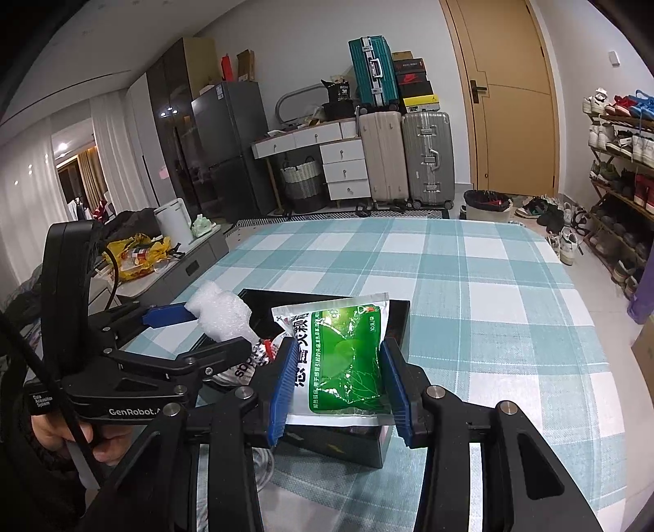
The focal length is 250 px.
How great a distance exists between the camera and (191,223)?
1085mm

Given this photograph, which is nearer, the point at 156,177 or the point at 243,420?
the point at 243,420

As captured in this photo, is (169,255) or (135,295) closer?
(135,295)

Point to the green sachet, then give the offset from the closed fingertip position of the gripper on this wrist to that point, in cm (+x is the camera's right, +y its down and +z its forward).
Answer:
[343,360], offset (0.1, 0.1, -1.1)

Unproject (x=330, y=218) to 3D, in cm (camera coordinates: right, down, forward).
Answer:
(-6.6, -50.8, 191.8)

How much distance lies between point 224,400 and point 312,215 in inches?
82.34

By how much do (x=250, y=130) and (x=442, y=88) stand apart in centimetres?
176.2

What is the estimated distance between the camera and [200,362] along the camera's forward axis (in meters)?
0.130

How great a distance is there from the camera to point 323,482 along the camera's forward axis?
0.492ft

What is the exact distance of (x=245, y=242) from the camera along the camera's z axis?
1.947 feet

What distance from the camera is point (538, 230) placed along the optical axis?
1233 millimetres

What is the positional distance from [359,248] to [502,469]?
0.426m

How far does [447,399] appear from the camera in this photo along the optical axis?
71mm

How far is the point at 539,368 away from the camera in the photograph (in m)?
0.184

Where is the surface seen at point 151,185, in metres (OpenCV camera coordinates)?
(-2.534, -1.322, 2.479)

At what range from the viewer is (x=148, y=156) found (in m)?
2.230

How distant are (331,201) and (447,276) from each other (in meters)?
1.939

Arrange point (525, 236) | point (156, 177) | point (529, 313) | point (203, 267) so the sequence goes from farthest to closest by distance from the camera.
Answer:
1. point (156, 177)
2. point (203, 267)
3. point (525, 236)
4. point (529, 313)
